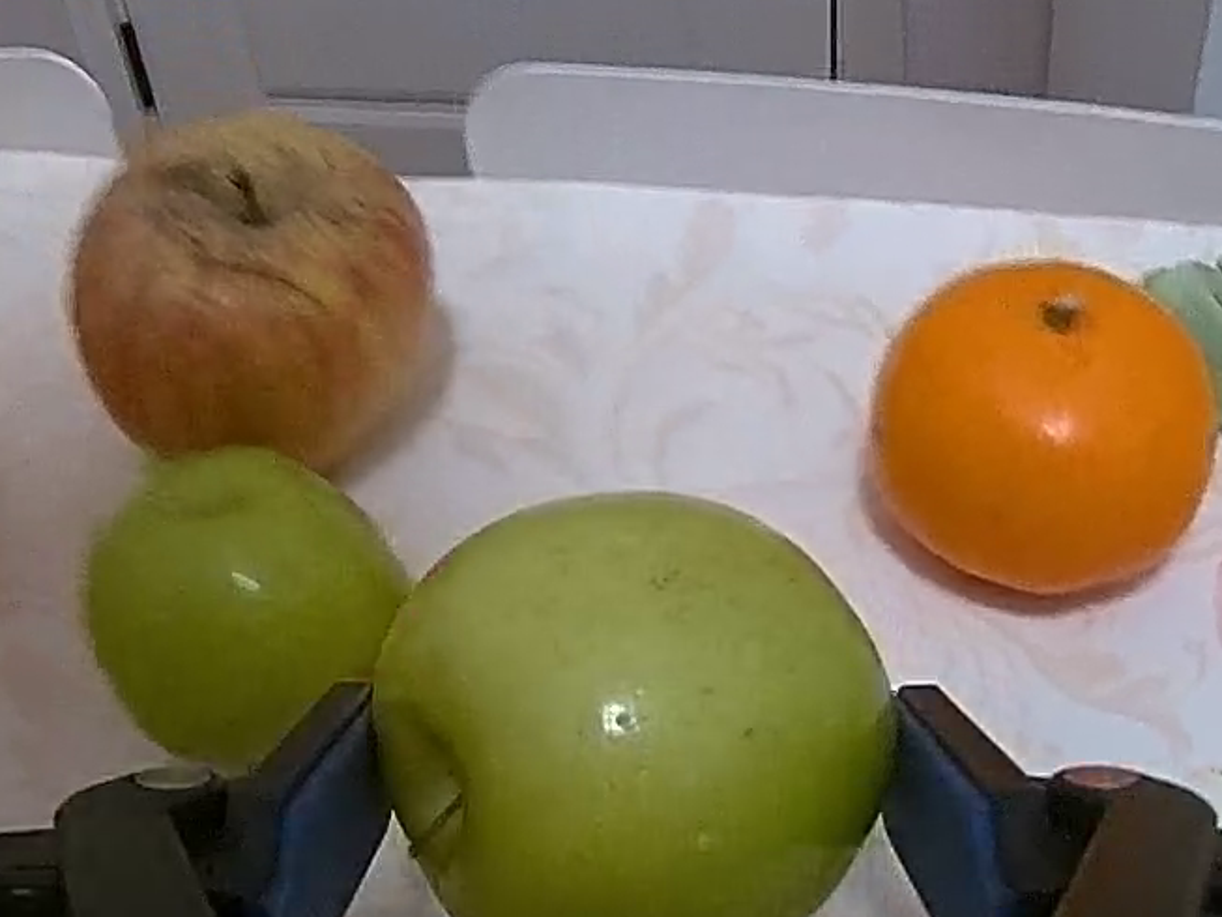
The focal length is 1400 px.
### If this photo were flipped upside down, would the green apple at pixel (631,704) appear below the orange at pixel (1048,408)?
no

### Hit the orange at pixel (1048,408) from its left side, as seen in the image: would it move toward the picture's middle?
no

### Would a left-to-right scan of this photo reach the orange at pixel (1048,408) before the green apple?
no

### Adding atmospheric haze in post, where far objects fade toward gray, which of the green apple or the orange at pixel (1048,408) would fade more toward gray?
the orange

### Would the green apple need a longer hook than the orange at pixel (1048,408) to pull it in to the camera?
no

